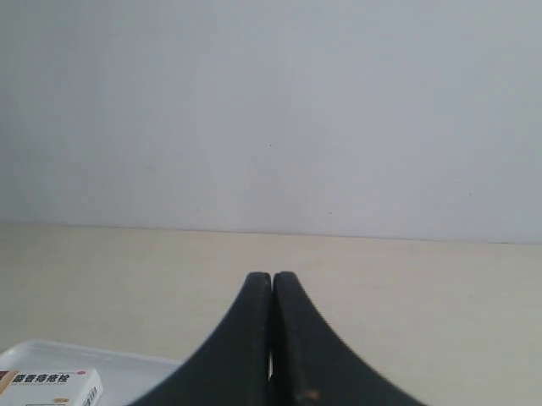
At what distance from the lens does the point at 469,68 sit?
0.542 m

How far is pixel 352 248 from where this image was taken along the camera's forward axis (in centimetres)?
66.8

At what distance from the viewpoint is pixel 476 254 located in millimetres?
621

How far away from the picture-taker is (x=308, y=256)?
656mm

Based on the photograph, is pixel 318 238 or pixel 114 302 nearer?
pixel 114 302

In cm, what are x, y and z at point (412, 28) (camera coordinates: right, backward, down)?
(18.2, -53.8, -20.2)

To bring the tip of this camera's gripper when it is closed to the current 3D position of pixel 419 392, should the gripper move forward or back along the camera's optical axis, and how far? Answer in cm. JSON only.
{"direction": "forward", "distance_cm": 28.7}

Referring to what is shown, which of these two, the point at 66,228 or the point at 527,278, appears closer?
the point at 527,278

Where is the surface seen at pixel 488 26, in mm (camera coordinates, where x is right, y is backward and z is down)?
(267, -515, -195)

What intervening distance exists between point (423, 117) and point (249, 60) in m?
0.260

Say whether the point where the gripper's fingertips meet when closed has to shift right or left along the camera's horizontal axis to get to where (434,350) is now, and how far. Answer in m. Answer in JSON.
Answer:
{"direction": "right", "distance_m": 0.177}

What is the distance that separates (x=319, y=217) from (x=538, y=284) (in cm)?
31.3

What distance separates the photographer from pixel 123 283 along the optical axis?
0.631 meters

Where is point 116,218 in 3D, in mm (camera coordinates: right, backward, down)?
(-295, -807, 63)

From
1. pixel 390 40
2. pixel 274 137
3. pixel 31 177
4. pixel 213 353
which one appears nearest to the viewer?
pixel 213 353

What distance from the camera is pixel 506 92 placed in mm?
543

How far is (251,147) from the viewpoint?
670 millimetres

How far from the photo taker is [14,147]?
79.1 cm

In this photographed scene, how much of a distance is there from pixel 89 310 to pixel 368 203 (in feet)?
1.437

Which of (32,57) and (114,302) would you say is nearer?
(114,302)

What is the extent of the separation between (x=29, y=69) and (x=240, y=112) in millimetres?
374

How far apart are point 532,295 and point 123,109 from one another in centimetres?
65.4

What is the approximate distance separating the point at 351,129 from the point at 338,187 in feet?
0.321

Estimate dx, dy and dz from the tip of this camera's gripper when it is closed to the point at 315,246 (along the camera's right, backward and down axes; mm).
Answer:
(73, -561, 65)

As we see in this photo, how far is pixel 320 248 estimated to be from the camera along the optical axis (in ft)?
2.221

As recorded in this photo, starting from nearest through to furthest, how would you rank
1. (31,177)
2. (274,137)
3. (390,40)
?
(390,40) < (274,137) < (31,177)

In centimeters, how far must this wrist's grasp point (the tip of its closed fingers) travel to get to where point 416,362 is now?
38.8
